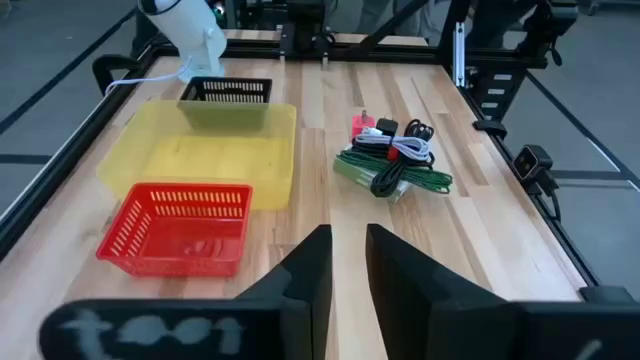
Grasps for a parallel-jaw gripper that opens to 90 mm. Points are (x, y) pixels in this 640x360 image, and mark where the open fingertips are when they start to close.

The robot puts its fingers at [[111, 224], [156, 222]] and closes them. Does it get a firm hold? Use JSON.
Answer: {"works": true}

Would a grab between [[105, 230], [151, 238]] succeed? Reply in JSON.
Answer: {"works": true}

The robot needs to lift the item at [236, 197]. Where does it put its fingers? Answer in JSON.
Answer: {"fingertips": [[186, 292], [199, 255]]}

